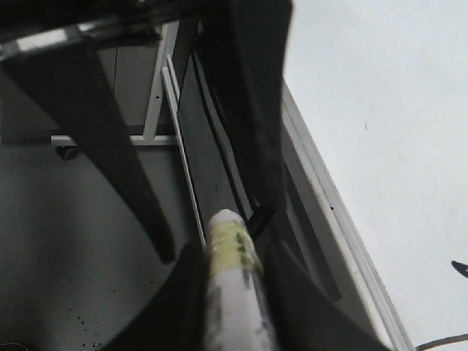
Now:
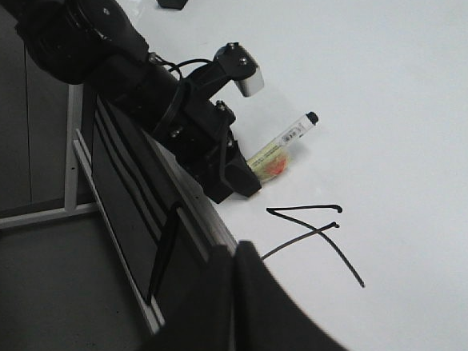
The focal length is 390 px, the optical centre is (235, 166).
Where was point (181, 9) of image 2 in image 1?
out of view
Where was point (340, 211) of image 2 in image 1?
out of view
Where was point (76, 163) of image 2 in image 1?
[161, 92]
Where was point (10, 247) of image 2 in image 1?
[86, 165]
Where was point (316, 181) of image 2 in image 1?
out of view
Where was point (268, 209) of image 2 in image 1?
[455, 264]
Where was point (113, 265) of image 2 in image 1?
[182, 206]
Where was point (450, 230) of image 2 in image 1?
out of view
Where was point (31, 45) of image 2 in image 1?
moved
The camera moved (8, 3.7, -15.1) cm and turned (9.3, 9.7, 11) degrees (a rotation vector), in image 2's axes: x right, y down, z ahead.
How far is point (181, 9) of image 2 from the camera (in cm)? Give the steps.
In image 1: out of view, so can't triangulate
Depth by eye ≈ 64.1 cm
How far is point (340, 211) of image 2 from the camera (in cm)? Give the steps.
In image 1: out of view, so can't triangulate
Depth by eye ≈ 39.4 cm
